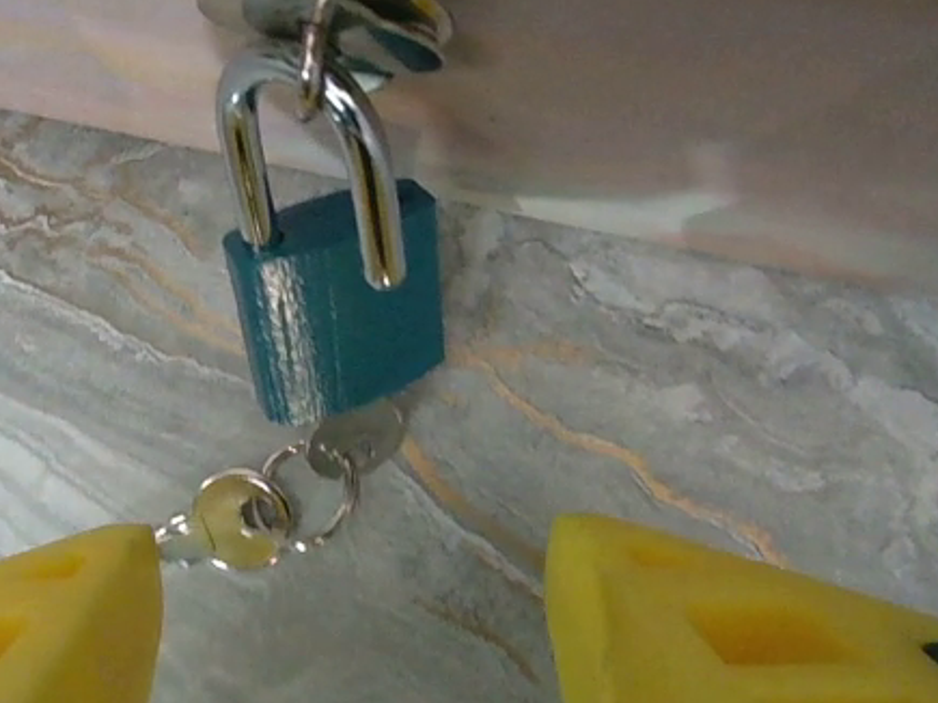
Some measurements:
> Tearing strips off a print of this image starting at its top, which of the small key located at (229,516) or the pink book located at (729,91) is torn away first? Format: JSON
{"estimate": "the pink book"}
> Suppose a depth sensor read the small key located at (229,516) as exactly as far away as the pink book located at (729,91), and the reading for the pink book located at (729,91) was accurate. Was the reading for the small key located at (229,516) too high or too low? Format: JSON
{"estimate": "too low"}
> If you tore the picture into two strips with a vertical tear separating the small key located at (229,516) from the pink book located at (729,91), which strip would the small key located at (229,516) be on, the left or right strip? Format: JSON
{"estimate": "left"}
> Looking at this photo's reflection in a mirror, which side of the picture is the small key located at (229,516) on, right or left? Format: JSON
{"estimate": "right"}
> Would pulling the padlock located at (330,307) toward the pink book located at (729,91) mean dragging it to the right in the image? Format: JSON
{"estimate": "yes"}
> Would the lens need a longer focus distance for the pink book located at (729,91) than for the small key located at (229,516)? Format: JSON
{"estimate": "no"}
